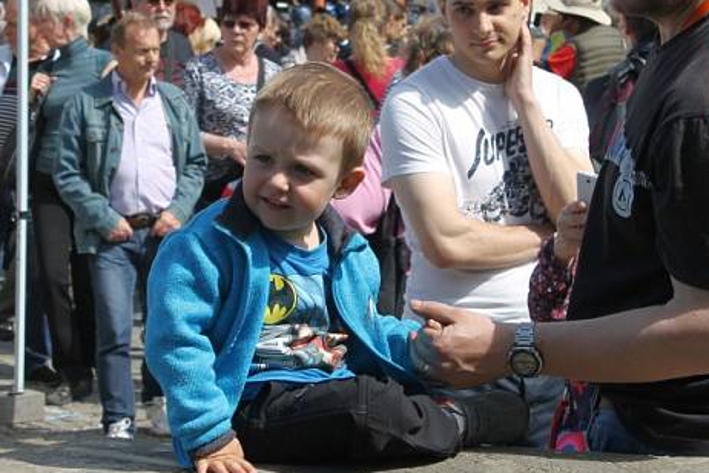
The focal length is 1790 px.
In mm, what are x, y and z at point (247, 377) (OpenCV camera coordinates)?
(-194, 255, 3248)

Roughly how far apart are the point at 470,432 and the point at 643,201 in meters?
0.82

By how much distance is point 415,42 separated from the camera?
8016mm

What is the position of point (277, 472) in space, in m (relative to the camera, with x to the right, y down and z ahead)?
(-0.14, 0.42, 3.21)

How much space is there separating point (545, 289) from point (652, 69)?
1.07 metres

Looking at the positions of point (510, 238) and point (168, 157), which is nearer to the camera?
point (510, 238)

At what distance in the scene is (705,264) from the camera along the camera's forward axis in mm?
2639

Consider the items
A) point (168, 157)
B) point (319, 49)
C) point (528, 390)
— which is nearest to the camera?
point (528, 390)

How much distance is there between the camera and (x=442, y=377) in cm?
310

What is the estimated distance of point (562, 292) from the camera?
3832 millimetres

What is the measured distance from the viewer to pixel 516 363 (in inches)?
116

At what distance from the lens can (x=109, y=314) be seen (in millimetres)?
7715

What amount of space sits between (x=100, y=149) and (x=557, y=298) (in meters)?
4.31

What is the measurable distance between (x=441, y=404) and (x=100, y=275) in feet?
15.1

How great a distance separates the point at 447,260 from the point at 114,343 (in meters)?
3.59

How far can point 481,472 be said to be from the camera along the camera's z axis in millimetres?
3167

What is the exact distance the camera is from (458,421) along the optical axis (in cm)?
335

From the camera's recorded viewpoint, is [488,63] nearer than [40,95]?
Yes

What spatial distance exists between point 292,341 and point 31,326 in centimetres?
616

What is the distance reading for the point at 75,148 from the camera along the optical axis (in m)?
7.82

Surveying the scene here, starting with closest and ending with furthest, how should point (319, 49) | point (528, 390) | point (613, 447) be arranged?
1. point (613, 447)
2. point (528, 390)
3. point (319, 49)

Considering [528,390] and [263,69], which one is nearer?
[528,390]

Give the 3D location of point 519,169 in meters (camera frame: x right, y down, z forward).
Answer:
(0.42, -0.17, 4.51)
